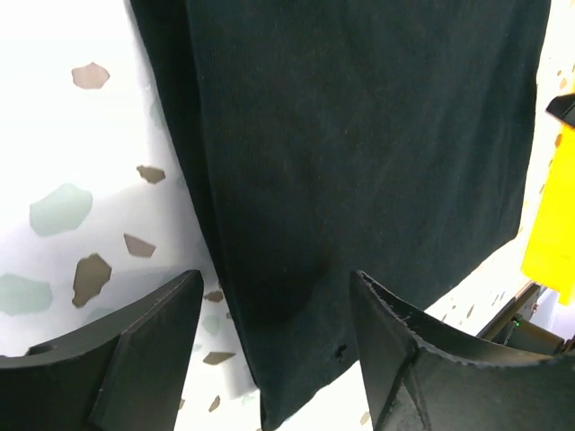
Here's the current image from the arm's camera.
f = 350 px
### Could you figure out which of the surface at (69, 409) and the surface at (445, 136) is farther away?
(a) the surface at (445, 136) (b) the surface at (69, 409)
(a)

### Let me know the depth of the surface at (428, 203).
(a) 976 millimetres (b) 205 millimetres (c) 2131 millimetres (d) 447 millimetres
(b)

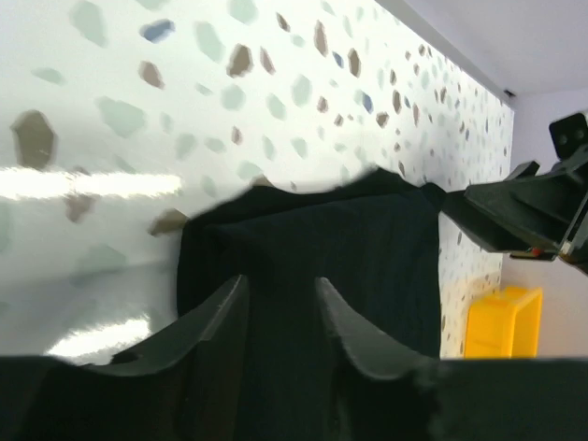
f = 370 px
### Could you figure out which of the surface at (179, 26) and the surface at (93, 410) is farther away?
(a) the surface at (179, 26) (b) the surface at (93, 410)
(a)

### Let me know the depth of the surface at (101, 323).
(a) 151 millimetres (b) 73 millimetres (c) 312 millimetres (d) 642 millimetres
(a)

